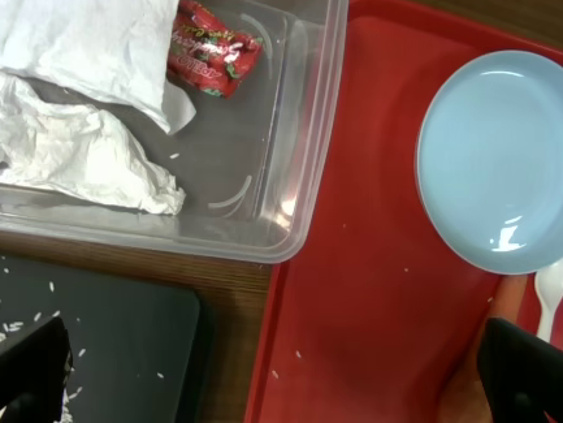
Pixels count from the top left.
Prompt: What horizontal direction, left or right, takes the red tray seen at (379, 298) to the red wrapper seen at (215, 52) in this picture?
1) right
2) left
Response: 2)

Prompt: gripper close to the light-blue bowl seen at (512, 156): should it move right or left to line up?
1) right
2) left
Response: 1)

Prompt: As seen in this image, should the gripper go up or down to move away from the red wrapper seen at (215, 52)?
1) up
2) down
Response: 2)

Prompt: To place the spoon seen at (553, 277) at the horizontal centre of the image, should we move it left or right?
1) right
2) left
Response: 2)

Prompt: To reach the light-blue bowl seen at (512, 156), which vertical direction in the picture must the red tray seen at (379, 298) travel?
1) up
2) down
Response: 1)

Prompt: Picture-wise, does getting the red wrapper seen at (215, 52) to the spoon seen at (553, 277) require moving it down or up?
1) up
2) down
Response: 2)

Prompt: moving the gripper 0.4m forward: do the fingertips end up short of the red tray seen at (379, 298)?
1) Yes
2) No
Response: 2)

